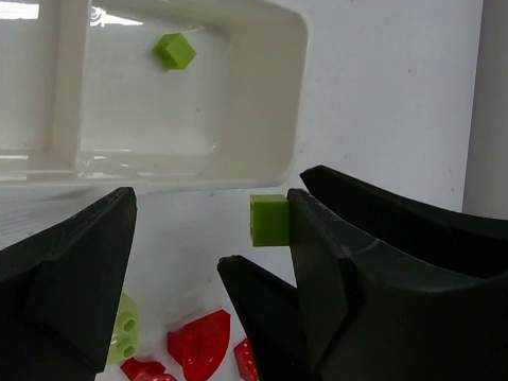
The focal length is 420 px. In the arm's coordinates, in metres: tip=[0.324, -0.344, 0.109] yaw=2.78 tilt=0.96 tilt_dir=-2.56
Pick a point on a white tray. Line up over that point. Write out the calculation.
White tray: pixel (31, 86)
Spot straight below the gripper: (104, 158)
Error right in the picture ~ -0.036 m
Error up in the picture ~ 0.039 m
Picture right, in the arm's axes = (cos(yaw), sin(yaw)) = (cos(2.78), sin(2.78)) = (-0.935, 0.354)
Picture up, in the arm's axes = (-sin(yaw), cos(yaw)) = (-0.354, -0.935)
Move = error right * picture right + error up * picture up = -0.036 * (-0.935, 0.354) + 0.039 * (-0.354, -0.935) = (0.020, -0.049) m
New position = tip + move = (0.324, -0.344) + (0.020, -0.049) = (0.344, -0.393) m
Length of the move = sqrt(0.020**2 + (-0.049)**2) = 0.053 m
Already lined up (within 0.02 m)? 0.053 >= 0.02, so no
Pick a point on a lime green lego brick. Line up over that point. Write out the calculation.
Lime green lego brick: pixel (125, 332)
Spot straight below the gripper: (104, 158)
Error right in the picture ~ -0.003 m
Error up in the picture ~ -0.094 m
Picture right, in the arm's axes = (cos(yaw), sin(yaw)) = (cos(2.78), sin(2.78)) = (-0.935, 0.354)
Picture up, in the arm's axes = (-sin(yaw), cos(yaw)) = (-0.354, -0.935)
Move = error right * picture right + error up * picture up = -0.003 * (-0.935, 0.354) + (-0.094) * (-0.354, -0.935) = (0.036, 0.087) m
New position = tip + move = (0.324, -0.344) + (0.036, 0.087) = (0.360, -0.257) m
Length of the move = sqrt(0.036**2 + 0.087**2) = 0.094 m
Already lined up (within 0.02 m)? 0.094 >= 0.02, so no
